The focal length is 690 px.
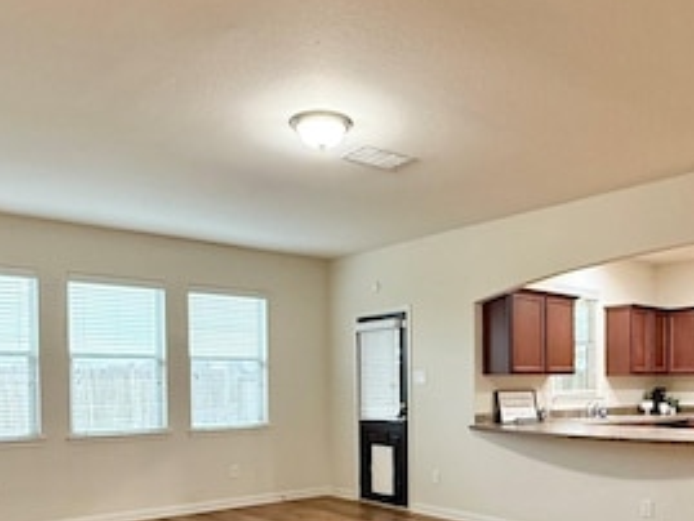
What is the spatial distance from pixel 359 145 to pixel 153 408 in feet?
12.1

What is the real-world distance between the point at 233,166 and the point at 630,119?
2.38 metres

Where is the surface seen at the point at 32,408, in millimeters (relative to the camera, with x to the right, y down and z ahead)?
(-2687, 1321, 5920)

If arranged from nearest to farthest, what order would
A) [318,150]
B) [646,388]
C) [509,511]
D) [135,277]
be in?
[318,150] → [509,511] → [135,277] → [646,388]

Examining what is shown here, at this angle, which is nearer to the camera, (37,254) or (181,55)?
(181,55)

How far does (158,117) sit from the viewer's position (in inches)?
152

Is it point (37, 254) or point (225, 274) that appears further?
point (225, 274)

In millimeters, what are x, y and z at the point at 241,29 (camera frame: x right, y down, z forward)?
(-405, -861, 2996)

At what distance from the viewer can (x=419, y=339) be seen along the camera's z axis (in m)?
6.74

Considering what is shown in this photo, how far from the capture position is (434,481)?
6343 mm

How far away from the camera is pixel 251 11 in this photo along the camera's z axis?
2873 mm

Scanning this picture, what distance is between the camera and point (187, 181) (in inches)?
197

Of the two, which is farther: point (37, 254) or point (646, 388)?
point (646, 388)

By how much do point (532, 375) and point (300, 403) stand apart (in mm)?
2668

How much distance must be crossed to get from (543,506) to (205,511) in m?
3.32

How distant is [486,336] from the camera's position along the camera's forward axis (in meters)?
6.30

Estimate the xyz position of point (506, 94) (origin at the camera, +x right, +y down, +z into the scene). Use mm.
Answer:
(791, -762, 3563)

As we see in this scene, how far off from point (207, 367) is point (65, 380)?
1409 millimetres

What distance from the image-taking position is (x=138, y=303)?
6694 millimetres

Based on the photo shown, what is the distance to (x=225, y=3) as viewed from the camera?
283 centimetres

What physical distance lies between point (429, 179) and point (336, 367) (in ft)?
11.3

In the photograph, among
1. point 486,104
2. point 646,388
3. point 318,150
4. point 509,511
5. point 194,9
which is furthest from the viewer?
point 646,388

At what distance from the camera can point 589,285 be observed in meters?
7.65
